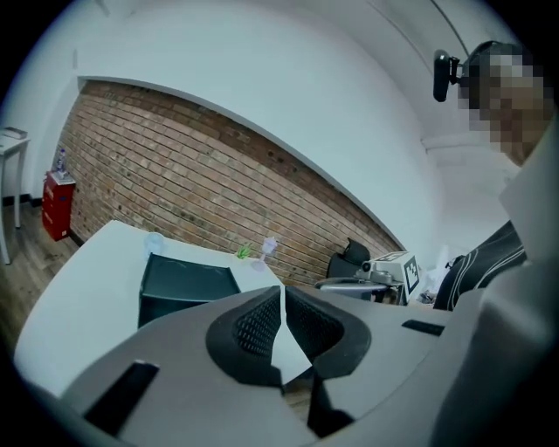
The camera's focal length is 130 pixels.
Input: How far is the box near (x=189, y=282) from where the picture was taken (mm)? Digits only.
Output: 273
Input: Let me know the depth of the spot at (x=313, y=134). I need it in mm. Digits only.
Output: 667
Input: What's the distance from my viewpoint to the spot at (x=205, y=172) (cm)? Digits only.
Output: 69
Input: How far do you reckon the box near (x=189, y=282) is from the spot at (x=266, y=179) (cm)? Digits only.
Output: 69
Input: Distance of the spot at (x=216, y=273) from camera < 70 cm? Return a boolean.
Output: True
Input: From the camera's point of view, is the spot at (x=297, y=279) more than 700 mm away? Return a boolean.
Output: True
